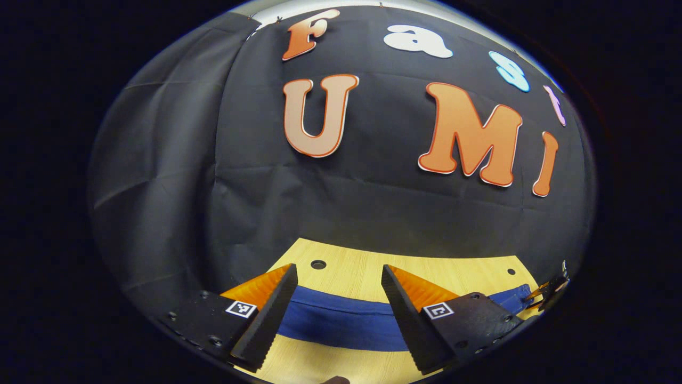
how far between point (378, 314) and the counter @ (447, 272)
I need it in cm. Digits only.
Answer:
33.8
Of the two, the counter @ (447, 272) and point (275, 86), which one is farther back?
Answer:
counter @ (447, 272)
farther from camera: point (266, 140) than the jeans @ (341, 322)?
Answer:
Yes
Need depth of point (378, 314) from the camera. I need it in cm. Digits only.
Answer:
33.6
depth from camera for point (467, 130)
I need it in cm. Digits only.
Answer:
32.8
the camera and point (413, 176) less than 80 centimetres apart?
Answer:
Yes
